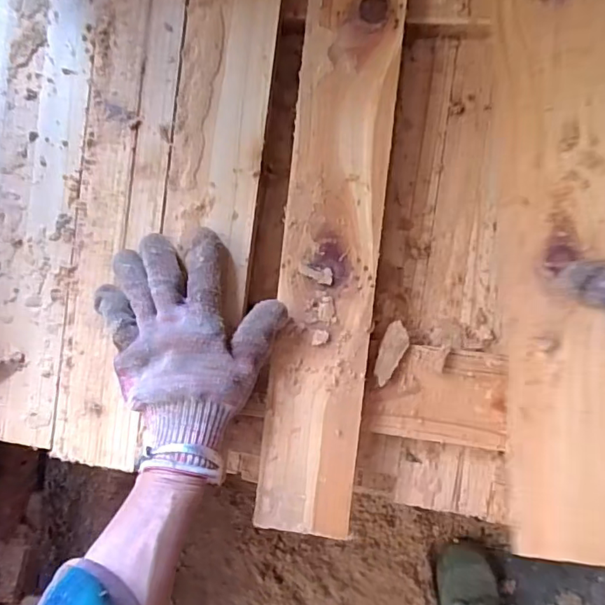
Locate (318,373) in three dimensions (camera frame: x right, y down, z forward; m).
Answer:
(0.010, 0.056, 0.397)

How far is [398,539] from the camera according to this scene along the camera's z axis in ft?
2.877

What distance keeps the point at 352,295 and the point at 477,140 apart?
0.528 feet

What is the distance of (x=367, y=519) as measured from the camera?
34.72 inches

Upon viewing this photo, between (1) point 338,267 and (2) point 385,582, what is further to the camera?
(2) point 385,582

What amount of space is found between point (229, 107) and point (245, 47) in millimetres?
45

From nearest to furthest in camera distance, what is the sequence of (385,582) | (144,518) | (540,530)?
(144,518) < (540,530) < (385,582)

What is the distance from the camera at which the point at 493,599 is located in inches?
33.70

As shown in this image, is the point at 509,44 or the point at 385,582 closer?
the point at 509,44

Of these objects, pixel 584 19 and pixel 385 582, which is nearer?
pixel 584 19

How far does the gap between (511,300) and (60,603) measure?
0.347 m

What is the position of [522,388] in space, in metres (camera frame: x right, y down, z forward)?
(0.152, 0.063, 0.384)

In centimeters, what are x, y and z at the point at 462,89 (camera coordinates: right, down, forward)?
(12.2, -16.4, 45.1)

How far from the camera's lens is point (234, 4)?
42.3 centimetres

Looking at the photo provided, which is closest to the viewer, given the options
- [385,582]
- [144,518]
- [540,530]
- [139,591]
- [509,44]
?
[139,591]

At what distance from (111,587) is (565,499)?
11.95 inches

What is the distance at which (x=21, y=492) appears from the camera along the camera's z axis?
73.3 cm

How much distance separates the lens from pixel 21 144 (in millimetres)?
422

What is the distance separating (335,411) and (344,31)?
11.13 inches

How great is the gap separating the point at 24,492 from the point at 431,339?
2.188 ft

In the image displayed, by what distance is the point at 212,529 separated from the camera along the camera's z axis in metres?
0.934

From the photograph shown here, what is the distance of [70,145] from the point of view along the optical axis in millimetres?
423

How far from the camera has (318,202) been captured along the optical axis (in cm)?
40.8
